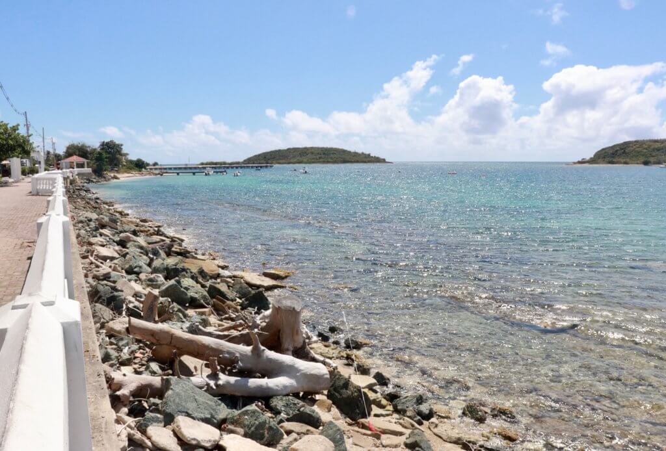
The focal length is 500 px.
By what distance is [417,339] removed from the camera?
1051 centimetres

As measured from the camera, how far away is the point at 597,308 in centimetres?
1258

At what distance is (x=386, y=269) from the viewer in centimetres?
1702

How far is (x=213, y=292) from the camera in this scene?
462 inches

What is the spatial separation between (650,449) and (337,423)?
430 cm

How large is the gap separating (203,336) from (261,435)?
2061 mm

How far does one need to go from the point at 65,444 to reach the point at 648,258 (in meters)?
22.0

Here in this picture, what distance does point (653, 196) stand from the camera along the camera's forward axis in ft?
182

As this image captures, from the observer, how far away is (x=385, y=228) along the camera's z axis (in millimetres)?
27906

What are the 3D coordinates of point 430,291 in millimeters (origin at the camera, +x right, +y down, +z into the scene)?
(2782, 1876, 14117)

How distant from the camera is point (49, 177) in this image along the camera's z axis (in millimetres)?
25516

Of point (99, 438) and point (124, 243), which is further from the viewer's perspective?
point (124, 243)

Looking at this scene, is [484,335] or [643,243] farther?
[643,243]

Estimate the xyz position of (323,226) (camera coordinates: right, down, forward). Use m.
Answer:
(-0.54, 0.06, 28.61)

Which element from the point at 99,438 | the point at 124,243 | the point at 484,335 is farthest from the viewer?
the point at 124,243

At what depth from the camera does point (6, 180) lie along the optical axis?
109 ft

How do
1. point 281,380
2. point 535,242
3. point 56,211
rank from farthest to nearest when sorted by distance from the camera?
point 535,242 → point 56,211 → point 281,380

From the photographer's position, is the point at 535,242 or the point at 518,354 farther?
the point at 535,242

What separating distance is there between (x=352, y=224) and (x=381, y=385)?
70.1 feet

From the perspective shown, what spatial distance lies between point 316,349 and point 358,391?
2860 mm

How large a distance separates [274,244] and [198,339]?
15.9 m

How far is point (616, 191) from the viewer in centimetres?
6444

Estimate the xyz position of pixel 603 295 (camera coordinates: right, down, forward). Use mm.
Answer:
(7508, 1938, 13766)
